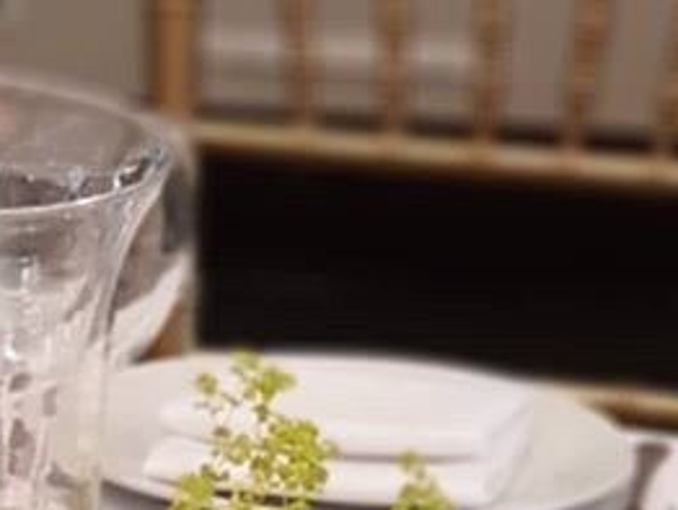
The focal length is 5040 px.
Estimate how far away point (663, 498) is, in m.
2.252
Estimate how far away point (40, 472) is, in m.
1.579
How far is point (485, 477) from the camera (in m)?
2.177
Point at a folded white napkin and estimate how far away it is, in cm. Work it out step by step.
Position in the image: (373, 472)
Opposite edges: (143, 467), (513, 475)
Size in the image = √((513 - 143)² + (475 - 467)²) = 370 px
Actual size ≈ 15.9 cm
Distance = focal length × actual size / size in the image = 5040 × 15.9 / 370 = 216.6 cm
